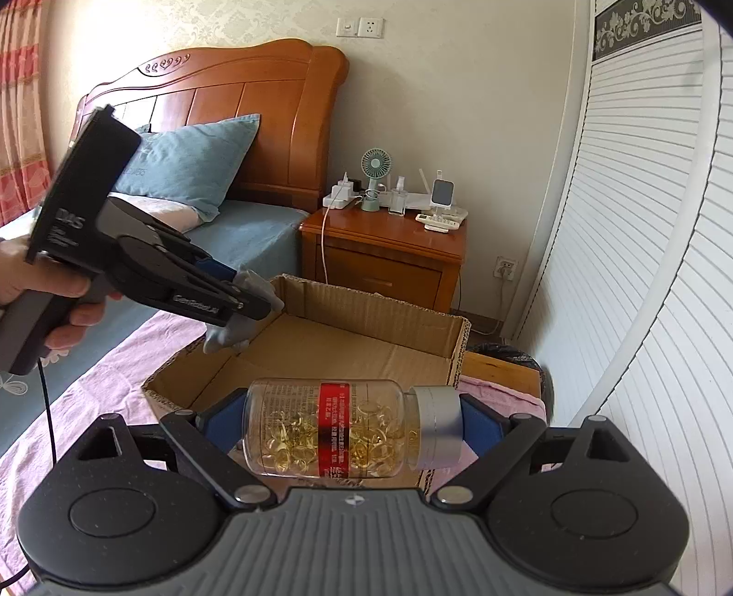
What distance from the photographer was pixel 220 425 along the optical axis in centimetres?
10.3

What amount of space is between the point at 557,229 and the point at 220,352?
1150 mm

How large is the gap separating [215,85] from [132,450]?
145.9 centimetres

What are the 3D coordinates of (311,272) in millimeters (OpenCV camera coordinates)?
(-170, -80, 1056)

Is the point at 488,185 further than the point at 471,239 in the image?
No

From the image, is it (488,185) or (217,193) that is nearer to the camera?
(217,193)

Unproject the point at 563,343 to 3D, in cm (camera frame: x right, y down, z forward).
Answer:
(54.7, 11.9, 83.8)

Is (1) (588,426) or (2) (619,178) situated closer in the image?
(1) (588,426)

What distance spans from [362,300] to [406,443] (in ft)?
1.024

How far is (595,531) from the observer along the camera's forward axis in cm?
3.8

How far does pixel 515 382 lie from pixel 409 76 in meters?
1.092

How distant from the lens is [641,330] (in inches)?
16.38

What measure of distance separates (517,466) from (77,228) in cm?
17.7

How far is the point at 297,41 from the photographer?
97.9 centimetres

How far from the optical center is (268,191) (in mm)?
1149

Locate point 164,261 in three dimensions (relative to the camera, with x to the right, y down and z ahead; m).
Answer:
(-0.108, -0.021, 0.162)

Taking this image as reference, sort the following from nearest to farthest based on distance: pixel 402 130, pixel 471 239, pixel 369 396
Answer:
pixel 369 396
pixel 402 130
pixel 471 239

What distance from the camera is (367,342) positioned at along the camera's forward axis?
1.435ft

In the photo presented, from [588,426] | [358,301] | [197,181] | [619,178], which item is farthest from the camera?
[197,181]

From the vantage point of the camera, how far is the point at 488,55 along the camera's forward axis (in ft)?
3.029

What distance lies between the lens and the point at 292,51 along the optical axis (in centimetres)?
99.0

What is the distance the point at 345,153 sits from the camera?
121.7cm

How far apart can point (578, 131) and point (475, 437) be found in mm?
1220
